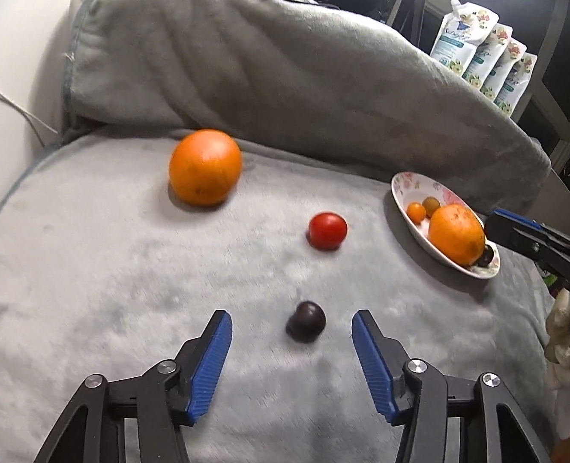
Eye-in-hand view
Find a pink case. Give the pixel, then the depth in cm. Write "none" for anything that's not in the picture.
none
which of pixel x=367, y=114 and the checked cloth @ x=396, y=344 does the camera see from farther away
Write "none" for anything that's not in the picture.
none
Where in the image can you see the red tomato? Write "none" for anything that's not in the picture.
x=326, y=230
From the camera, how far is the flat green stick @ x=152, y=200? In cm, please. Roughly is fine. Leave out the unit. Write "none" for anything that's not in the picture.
none
